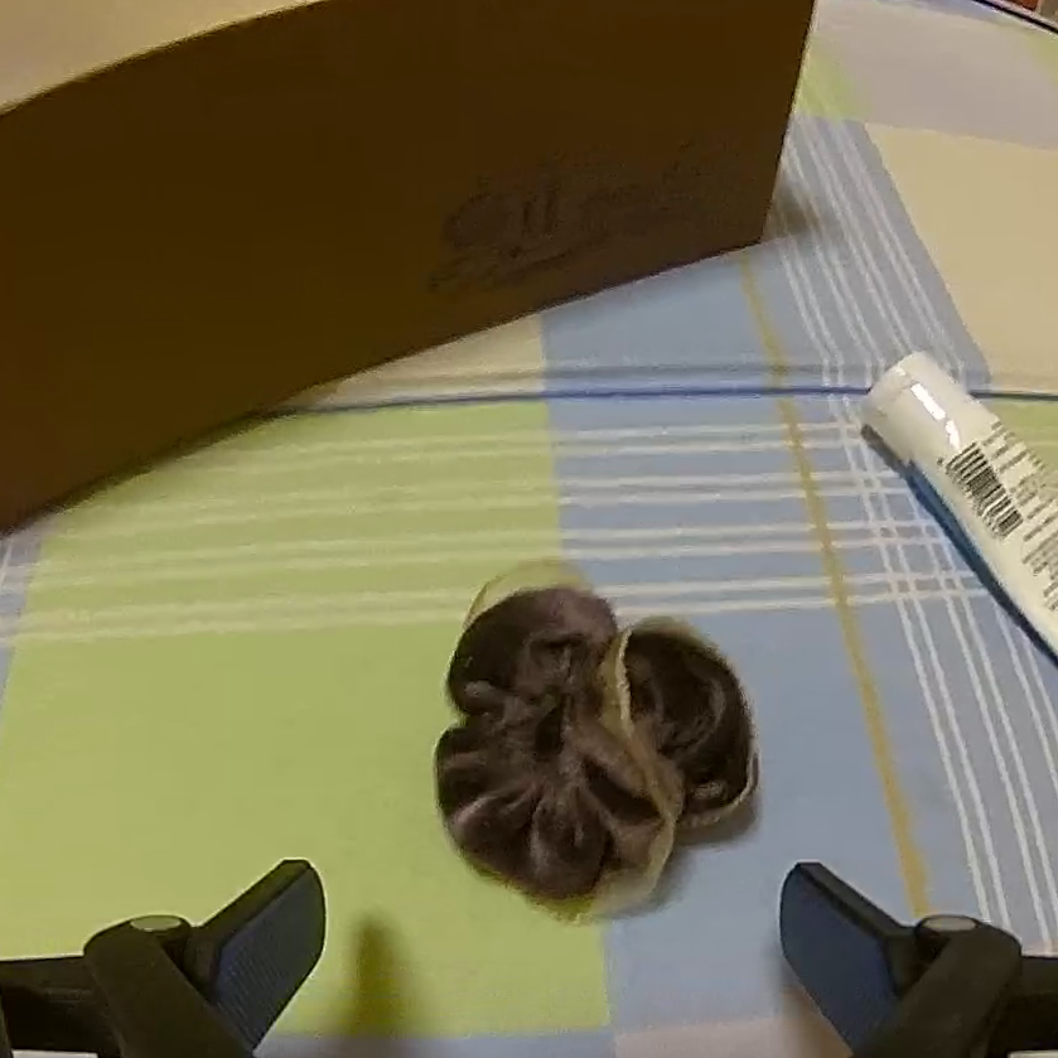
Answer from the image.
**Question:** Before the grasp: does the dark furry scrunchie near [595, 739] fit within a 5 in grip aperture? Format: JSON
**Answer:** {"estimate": true}

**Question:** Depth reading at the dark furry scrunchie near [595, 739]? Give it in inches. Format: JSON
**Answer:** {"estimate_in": 6.7}

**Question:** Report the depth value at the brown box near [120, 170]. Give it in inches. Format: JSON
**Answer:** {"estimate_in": 6.9}

